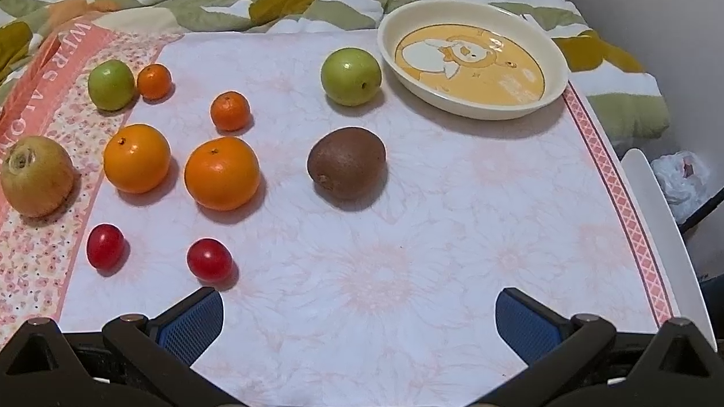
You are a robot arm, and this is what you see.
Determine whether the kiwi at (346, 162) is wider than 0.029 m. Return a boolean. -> True
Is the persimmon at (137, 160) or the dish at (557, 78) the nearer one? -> That's the persimmon.
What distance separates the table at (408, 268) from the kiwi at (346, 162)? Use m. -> Estimated: 0.09 m.
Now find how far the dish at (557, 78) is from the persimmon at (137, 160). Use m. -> I get 0.40 m.
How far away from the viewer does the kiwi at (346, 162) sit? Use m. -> It's roughly 0.31 m from the lens.
